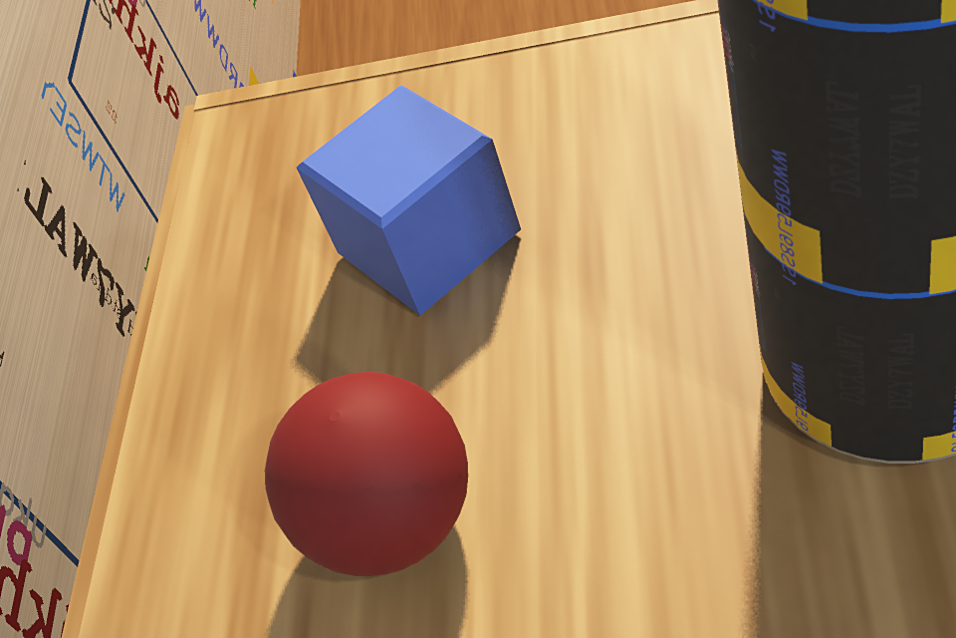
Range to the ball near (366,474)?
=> 23 cm
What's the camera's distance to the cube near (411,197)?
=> 28 cm
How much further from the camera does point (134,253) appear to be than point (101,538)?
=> 35 cm
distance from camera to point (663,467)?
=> 26 cm
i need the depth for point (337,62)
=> 101 cm
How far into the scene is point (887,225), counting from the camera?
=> 19 cm
